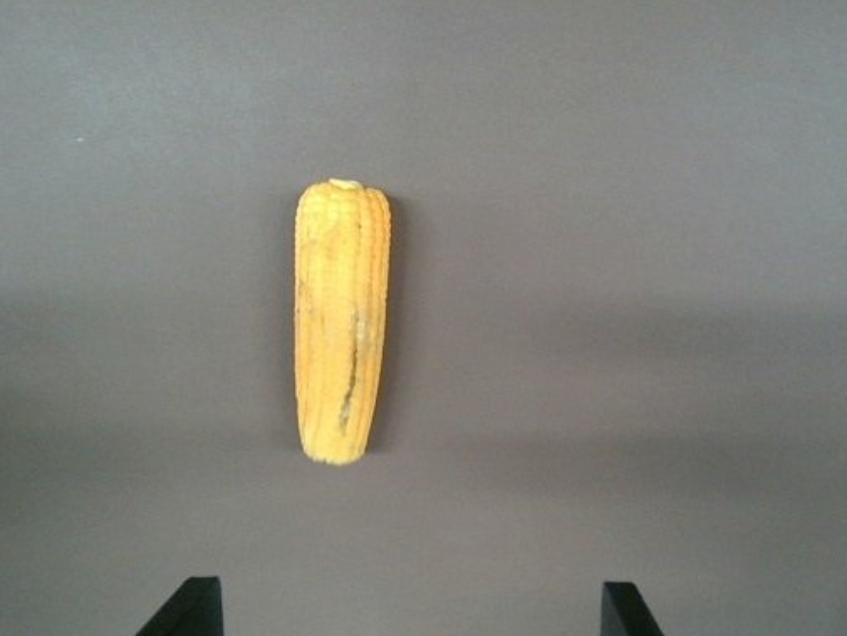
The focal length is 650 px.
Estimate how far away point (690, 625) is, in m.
0.433
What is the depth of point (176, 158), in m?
0.359
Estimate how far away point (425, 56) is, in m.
0.344
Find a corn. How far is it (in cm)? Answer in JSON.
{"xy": [342, 217], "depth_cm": 32.1}
